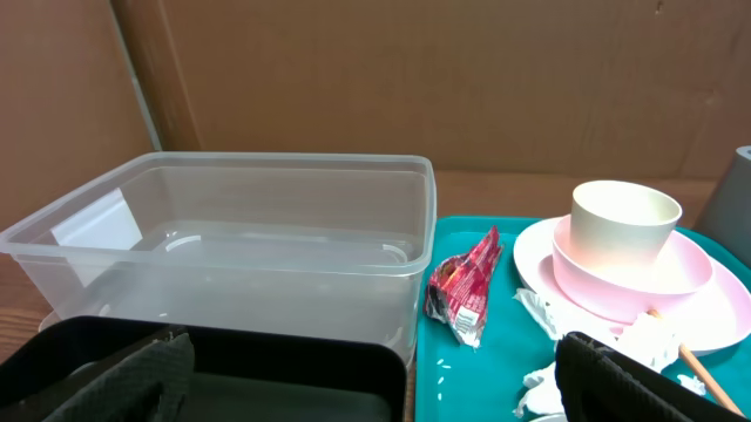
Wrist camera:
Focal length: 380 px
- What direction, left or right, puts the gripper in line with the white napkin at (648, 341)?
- Pretty sure it's right.
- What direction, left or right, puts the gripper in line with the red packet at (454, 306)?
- Pretty sure it's right.
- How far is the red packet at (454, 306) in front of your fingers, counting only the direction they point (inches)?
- Approx. 7.2 inches.
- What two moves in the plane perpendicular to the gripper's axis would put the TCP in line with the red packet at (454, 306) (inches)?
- The sideways and vertical offset from the gripper's axis to the red packet at (454, 306) is 2.6 inches right and 5.5 inches down.
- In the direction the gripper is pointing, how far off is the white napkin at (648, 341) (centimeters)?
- Roughly 11.5 centimeters ahead of the tips.
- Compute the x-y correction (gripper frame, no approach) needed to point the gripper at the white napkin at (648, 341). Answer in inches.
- Move the gripper 7.0 inches right and 4.5 inches down.
